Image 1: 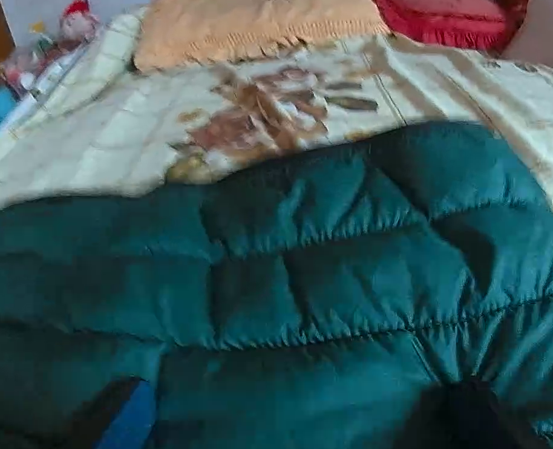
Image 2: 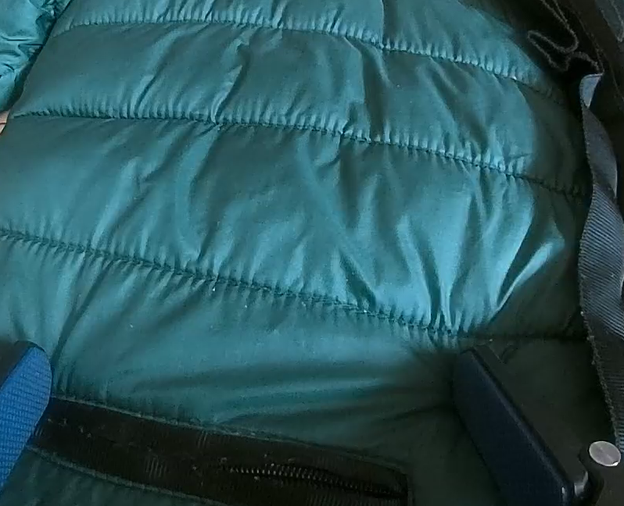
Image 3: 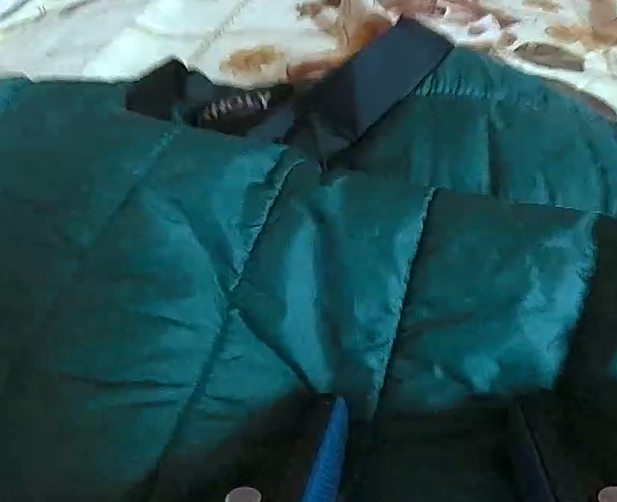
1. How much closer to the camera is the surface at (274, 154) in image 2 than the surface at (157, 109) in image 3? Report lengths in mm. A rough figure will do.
91
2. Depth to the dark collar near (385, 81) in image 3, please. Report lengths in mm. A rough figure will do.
171
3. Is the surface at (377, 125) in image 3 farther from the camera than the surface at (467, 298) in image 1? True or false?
True
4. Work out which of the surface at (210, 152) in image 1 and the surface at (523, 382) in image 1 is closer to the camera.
surface at (523, 382) in image 1
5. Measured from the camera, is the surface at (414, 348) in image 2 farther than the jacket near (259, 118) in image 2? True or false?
False
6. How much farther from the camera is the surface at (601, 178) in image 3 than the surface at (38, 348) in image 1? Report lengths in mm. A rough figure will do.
30
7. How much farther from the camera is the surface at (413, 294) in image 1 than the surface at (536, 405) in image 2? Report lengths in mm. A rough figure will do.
20
